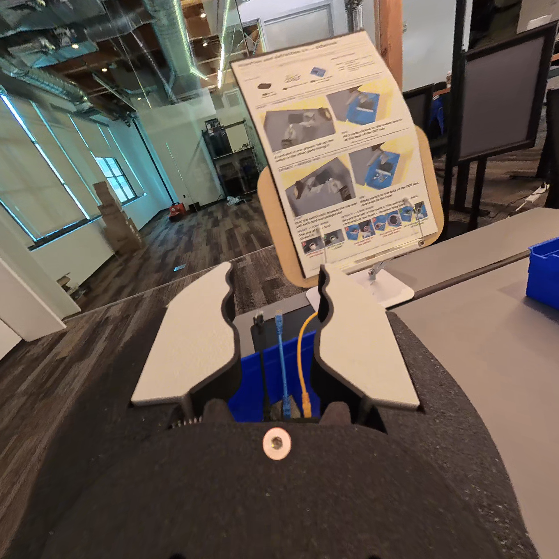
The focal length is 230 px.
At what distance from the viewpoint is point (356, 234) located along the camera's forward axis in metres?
0.446

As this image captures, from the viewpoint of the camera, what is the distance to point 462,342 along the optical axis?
40.6 centimetres

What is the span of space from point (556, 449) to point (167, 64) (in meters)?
6.749

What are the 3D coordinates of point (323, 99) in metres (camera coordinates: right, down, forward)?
(0.081, -0.330, 0.430)

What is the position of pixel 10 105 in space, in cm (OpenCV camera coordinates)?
(-419.1, -271.6, 365.5)

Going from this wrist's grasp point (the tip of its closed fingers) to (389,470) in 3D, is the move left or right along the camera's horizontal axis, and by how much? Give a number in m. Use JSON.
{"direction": "right", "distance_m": 0.022}

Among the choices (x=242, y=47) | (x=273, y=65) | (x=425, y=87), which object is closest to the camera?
(x=273, y=65)

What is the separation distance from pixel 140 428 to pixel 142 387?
0.037 feet

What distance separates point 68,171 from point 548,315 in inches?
249.49

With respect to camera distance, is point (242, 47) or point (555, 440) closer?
point (555, 440)

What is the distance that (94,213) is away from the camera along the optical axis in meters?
4.615

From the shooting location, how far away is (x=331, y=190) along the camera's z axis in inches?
16.97

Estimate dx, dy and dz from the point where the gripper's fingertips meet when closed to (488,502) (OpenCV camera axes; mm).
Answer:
(41, 51, -99)

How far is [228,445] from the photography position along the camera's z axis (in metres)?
0.049

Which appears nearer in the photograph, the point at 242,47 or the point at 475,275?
the point at 475,275

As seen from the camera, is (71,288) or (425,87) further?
(71,288)

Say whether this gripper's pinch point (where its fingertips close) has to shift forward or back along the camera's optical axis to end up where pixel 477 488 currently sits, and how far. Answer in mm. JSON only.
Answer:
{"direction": "back", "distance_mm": 97}

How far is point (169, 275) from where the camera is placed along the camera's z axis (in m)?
3.132

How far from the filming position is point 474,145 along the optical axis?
799 millimetres

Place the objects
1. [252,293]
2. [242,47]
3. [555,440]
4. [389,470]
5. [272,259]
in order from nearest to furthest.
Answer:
[389,470] < [555,440] < [252,293] < [272,259] < [242,47]

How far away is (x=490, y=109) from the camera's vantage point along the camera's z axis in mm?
752

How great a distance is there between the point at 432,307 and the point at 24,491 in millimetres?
1970

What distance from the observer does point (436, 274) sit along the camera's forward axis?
0.579 meters

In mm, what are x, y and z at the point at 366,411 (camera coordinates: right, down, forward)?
(23, 36, 63)

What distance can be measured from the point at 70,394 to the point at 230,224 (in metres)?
3.521

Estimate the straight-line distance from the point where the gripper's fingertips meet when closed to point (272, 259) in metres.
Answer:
2.520

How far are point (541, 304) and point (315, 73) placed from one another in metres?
0.600
